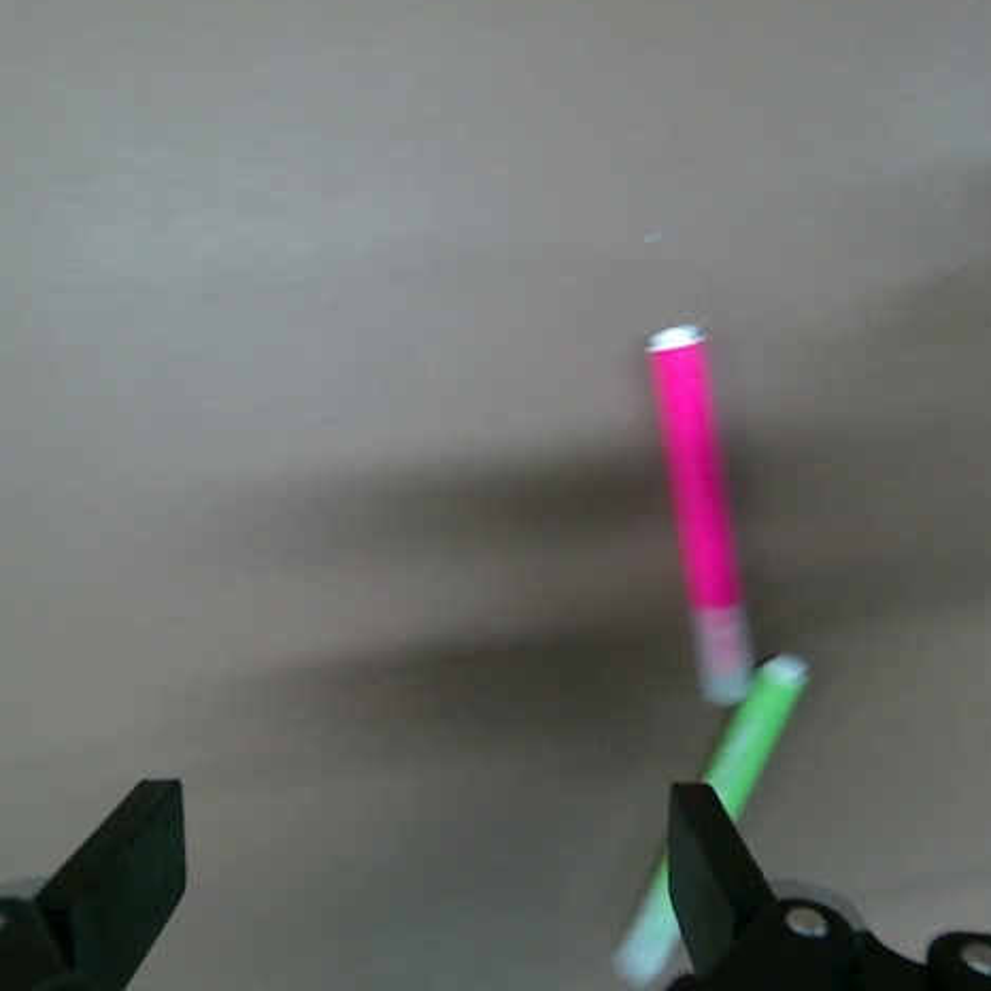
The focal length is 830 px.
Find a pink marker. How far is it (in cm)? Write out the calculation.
Position in the image: (709, 543)
Endpoints: (673, 329), (732, 703)
Size in the image = sqrt((732 - 673)^2 + (703 - 329)^2) = 379 px
Physical size ≈ 13.5 cm
Depth = focal length * physical size / size in the image = 830 * 13.5 / 379 = 29.6 cm
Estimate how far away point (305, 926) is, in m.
0.294
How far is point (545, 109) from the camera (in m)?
0.253
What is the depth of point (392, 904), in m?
0.295
